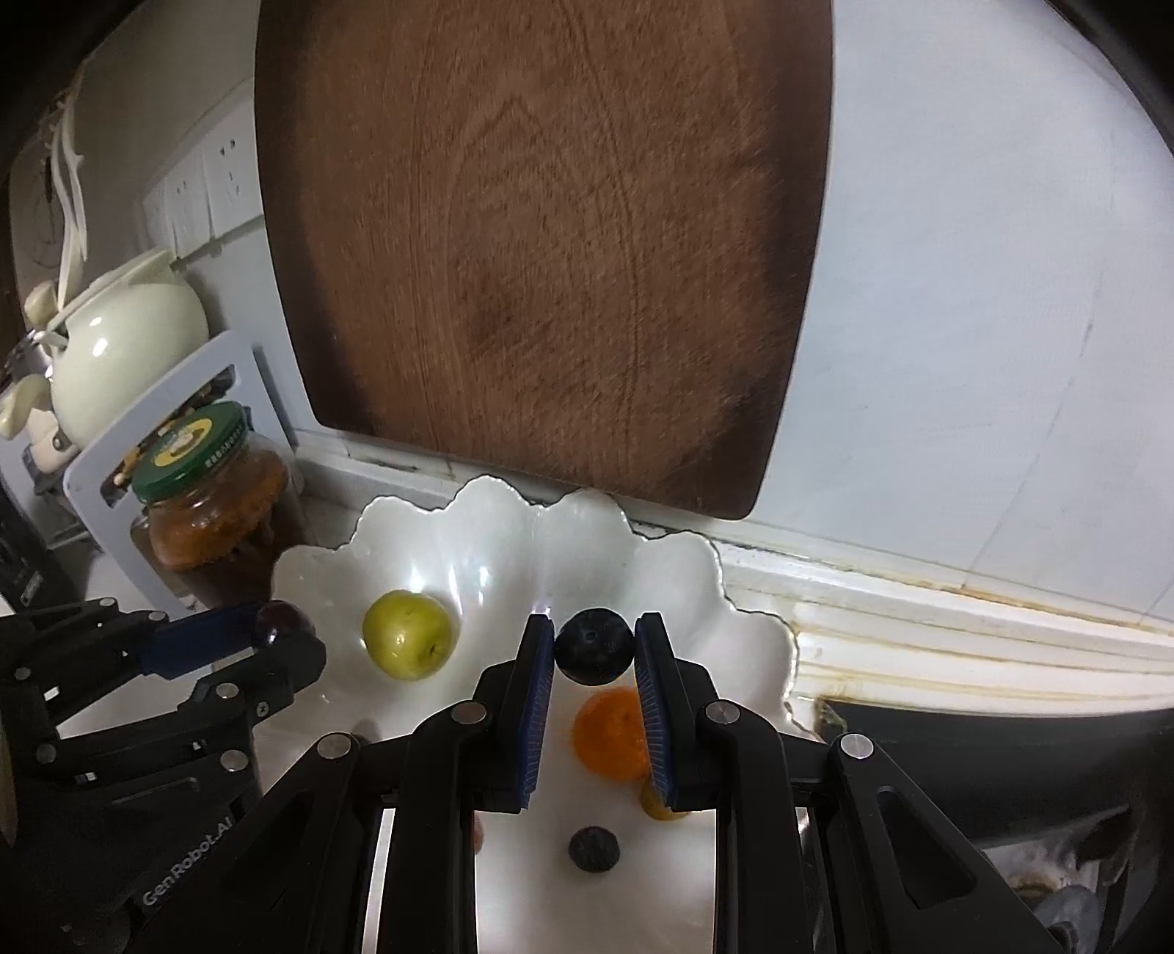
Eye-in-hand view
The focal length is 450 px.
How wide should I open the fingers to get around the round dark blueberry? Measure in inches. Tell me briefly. It measures about 0.9 in.
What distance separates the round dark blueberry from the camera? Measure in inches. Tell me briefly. Depth: 4.5 in.
